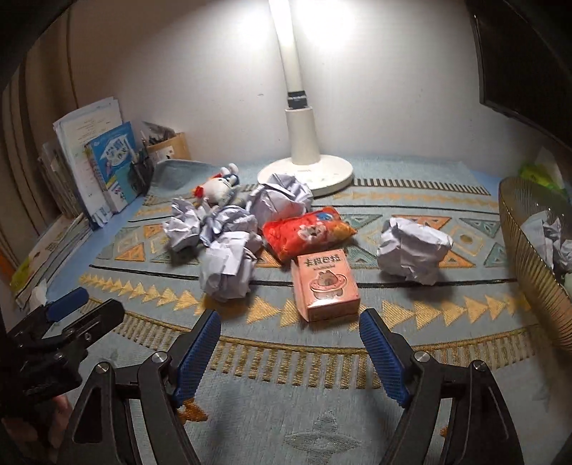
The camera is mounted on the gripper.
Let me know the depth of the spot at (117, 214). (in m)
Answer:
0.432 m
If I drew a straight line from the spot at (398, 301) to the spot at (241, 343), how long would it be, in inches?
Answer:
5.1 in
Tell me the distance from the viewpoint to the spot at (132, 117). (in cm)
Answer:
39.3 cm
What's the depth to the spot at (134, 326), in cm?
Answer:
17.8 cm
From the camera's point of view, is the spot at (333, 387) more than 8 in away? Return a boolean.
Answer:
false
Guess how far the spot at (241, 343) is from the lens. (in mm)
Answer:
157 mm
